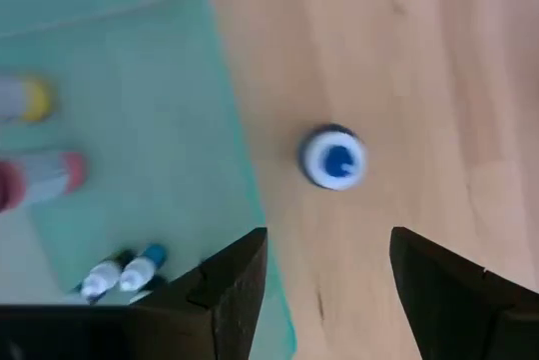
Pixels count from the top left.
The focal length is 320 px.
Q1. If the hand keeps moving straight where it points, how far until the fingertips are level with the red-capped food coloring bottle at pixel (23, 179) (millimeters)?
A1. About 75 millimeters.

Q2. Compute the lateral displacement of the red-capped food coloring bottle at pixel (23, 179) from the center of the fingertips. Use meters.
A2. Left: 0.168 meters.

